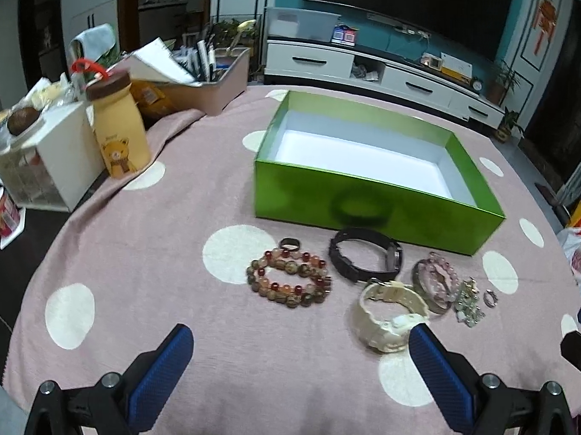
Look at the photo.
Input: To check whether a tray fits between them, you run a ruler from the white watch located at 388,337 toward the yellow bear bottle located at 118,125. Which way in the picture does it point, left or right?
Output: left
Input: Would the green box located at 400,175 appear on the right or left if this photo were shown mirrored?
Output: left
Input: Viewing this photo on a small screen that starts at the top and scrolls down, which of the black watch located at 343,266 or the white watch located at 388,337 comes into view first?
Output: the black watch
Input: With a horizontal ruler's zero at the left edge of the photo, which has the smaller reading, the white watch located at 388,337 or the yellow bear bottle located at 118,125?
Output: the yellow bear bottle
